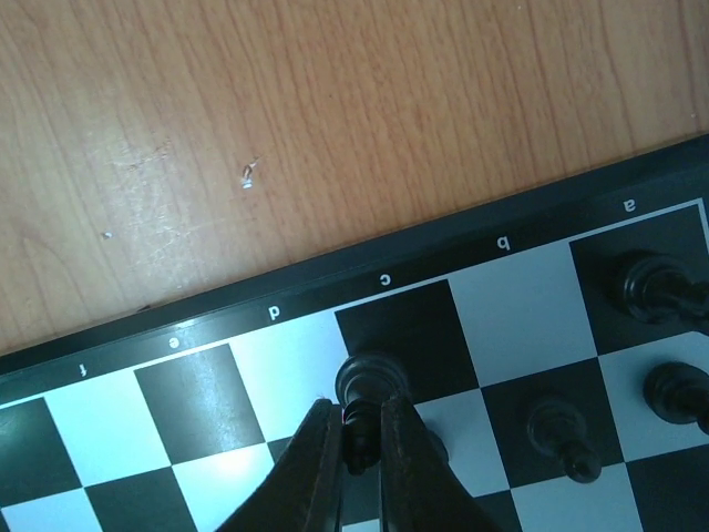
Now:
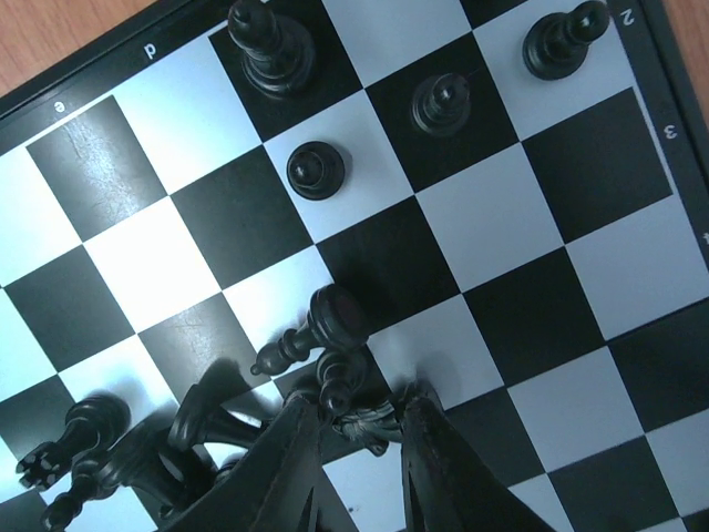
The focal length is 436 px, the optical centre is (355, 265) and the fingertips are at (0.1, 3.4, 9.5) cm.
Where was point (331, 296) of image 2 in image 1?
out of view
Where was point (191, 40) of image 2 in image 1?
[316, 311]
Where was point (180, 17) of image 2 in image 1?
[309, 288]
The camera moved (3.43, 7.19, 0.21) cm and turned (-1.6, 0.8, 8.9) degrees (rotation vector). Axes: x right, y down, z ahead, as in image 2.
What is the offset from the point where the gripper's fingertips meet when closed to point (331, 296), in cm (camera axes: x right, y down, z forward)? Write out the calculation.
Same point in image 1: out of view, so can't triangulate
Depth by eye: about 11.6 cm
Right of the camera = (x - centre x) * depth / focal length = (331 - 355) * 11.6 / 436 = -0.6 cm
Down from the camera = (y - centre y) * depth / focal length = (296 - 265) * 11.6 / 436 = 0.8 cm
Offset = (right, down, depth) - fingertips = (-0.6, 0.8, 11.6) - (0.1, 3.4, 9.5) = (-0.7, -2.6, 2.1) cm
Between the fingers? no
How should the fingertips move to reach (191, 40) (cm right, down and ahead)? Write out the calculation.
Same point in image 1: (316, 311)
Lens distortion: small
Corrected for the turn = (316, 311) rotated by (1.6, -0.8, -8.9) degrees = (317, 305)
Parallax in y = 305 - 40 = 265 px
Pixels from centre = 305 - 265 = 40 px
Depth = (focal length * move down - pixels from centre * move ahead) / parallax = (436 * 7.19 - 40 * 0.21) / 265 = (3134.84 - 8.4) / 265 = 3126.44 / 265 = 11.8 cm
Right of the camera = (x - centre x) * depth / focal length = (191 - 355) * 11.8 / 436 = -4.4 cm
Down from the camera = (y - centre y) * depth / focal length = (40 - 265) * 11.8 / 436 = -6.1 cm
Offset = (right, down, depth) - fingertips = (-4.4, -6.1, 11.8) - (0.1, 3.4, 9.5) = (-4.5, -9.5, 2.3) cm
Between the fingers? no
